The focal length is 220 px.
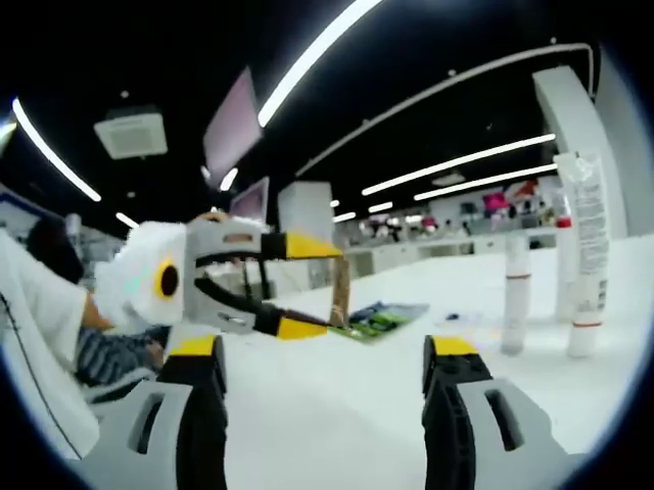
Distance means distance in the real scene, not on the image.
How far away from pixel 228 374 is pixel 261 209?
65.2 centimetres

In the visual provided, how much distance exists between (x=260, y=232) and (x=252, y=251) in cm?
1.6

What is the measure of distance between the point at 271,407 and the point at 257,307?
0.098 m

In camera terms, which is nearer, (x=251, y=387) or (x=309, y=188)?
(x=251, y=387)

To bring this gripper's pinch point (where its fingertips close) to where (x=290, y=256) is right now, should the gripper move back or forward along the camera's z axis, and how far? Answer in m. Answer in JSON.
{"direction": "forward", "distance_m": 0.029}

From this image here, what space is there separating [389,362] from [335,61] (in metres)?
2.665

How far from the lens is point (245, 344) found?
0.299 m

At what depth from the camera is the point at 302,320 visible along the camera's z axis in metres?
0.159

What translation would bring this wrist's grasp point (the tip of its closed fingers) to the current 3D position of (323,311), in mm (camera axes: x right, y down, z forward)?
(-15, 89, 319)

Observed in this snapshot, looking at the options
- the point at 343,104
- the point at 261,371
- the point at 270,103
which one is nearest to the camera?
the point at 261,371

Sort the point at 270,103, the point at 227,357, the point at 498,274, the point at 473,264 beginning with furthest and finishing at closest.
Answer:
1. the point at 270,103
2. the point at 473,264
3. the point at 498,274
4. the point at 227,357

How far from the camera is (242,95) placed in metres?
0.663

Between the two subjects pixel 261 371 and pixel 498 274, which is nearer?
pixel 261 371

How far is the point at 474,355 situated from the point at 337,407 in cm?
13.1

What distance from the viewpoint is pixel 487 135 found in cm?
280.4

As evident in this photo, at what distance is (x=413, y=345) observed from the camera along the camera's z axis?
235 mm

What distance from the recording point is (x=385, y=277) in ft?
2.391

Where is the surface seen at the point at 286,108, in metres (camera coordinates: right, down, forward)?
(-0.536, -1.881, 2.565)

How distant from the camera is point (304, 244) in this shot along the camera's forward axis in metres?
0.159

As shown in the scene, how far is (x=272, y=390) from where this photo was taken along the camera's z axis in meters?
0.180

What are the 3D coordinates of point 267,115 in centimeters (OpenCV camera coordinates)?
(-70.1, -155.3, 223.6)

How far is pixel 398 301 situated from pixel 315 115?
312.3cm

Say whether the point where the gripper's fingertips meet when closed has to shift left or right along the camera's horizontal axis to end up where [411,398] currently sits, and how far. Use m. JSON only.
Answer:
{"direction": "right", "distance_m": 0.062}

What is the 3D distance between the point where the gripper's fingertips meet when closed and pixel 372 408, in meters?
0.086

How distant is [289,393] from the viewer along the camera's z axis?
0.571 feet

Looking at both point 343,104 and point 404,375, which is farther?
point 343,104

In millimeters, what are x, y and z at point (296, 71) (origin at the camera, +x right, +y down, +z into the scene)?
(-268, -1627, 1565)
